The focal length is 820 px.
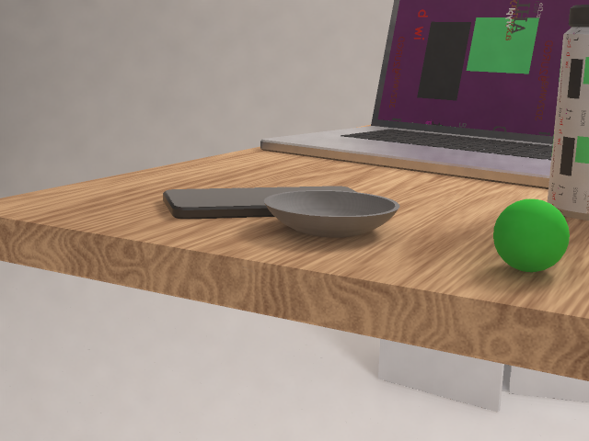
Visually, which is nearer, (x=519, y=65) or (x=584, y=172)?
(x=584, y=172)

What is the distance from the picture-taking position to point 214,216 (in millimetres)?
554

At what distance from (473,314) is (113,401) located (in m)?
1.585

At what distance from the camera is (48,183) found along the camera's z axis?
3.885m

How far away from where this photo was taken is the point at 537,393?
76.37 inches

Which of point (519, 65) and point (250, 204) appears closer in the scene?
point (250, 204)

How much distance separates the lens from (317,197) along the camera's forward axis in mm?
565

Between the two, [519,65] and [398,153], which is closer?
[398,153]

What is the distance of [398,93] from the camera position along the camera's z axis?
41.65 inches

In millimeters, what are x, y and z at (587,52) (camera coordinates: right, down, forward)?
(201, -115, 562)

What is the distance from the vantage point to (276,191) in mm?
616

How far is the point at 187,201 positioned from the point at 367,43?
117.57 inches

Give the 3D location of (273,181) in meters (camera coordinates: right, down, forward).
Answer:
(-0.018, -0.034, 0.707)

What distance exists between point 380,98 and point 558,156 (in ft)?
1.639

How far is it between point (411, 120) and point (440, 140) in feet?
0.375

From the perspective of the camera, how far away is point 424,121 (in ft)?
3.383

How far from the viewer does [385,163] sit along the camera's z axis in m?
0.803

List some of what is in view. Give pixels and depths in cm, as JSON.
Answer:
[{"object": "laptop", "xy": [459, 93], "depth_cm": 100.6}, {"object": "bowl", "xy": [331, 208], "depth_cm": 56.1}]
